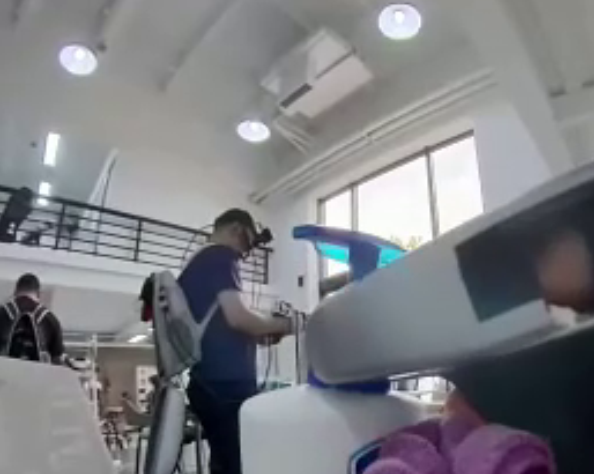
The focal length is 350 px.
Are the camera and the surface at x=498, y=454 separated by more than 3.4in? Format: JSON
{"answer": false}
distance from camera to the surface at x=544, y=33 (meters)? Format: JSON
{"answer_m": 1.565}
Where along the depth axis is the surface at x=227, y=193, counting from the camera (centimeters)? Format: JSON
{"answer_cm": 693.8}
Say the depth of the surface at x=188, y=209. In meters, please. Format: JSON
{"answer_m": 6.584}
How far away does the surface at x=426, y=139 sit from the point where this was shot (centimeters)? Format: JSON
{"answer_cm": 536.6}
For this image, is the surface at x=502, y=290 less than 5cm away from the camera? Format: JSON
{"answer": false}
